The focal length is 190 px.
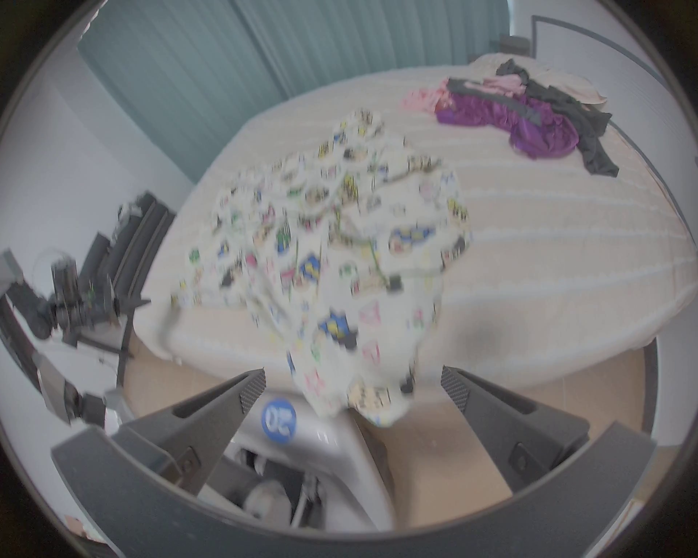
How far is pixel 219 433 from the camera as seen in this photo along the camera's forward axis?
0.048m

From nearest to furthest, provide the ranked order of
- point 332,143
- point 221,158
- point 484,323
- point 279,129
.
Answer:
point 484,323, point 332,143, point 279,129, point 221,158

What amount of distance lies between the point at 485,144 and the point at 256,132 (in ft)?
3.178

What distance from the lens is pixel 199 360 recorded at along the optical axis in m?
0.281

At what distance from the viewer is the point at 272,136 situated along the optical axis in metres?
0.584

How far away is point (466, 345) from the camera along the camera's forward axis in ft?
0.543

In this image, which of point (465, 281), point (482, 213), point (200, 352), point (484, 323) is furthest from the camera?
point (200, 352)

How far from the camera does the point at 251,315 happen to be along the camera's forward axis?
0.250 metres

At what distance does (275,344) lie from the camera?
22.8cm

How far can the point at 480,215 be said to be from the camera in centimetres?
21.5

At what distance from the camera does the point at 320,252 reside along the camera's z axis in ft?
0.814

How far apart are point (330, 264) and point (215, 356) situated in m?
0.249

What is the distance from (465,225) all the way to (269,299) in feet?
0.884

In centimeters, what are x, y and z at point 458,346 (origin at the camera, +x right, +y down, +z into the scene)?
(11.1, 6.7, 16.8)

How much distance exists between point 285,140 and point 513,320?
2.354 ft

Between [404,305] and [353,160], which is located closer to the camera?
[404,305]

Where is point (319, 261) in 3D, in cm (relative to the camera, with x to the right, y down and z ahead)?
(-3.8, -2.3, 24.4)

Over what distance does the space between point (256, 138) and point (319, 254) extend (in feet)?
2.613

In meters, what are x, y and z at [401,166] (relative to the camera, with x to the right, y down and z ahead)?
(0.086, -0.181, 0.269)

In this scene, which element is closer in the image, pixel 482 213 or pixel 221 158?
pixel 482 213

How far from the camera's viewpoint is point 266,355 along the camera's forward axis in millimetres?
229

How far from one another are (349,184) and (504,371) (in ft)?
1.060

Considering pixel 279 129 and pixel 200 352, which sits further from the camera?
pixel 279 129
